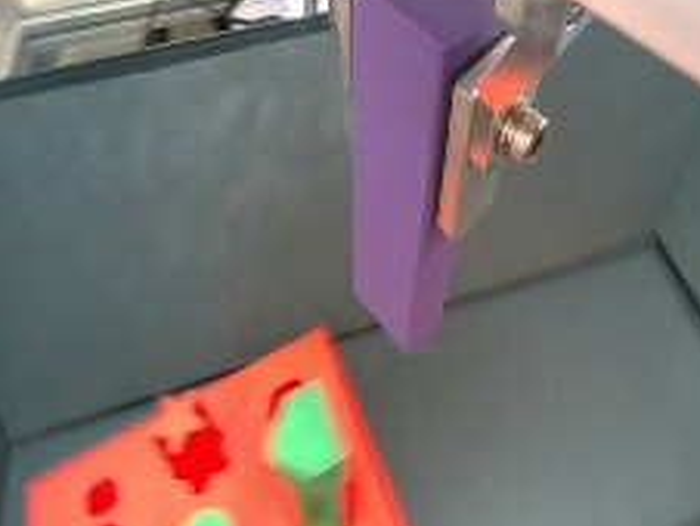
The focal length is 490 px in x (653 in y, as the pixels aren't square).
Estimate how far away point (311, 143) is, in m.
0.432
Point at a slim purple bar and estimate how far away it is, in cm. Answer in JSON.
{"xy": [413, 20], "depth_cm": 11.4}
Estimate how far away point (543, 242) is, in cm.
49.0
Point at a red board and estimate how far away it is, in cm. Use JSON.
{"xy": [113, 515], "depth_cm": 33.5}
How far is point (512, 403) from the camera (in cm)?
43.4
